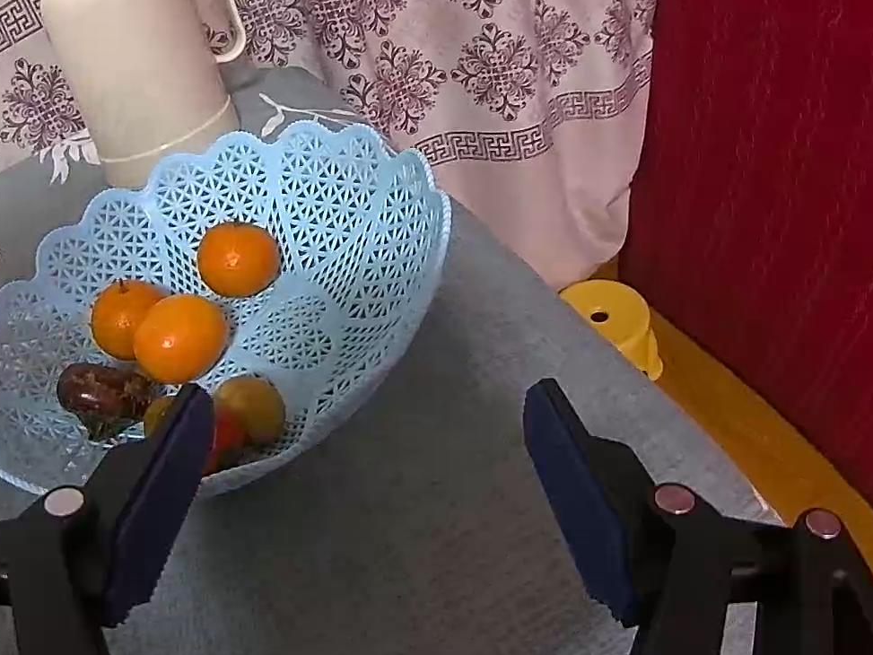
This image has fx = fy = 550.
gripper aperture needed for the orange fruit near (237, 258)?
41 millimeters.

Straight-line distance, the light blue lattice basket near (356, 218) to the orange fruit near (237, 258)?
59 millimeters.

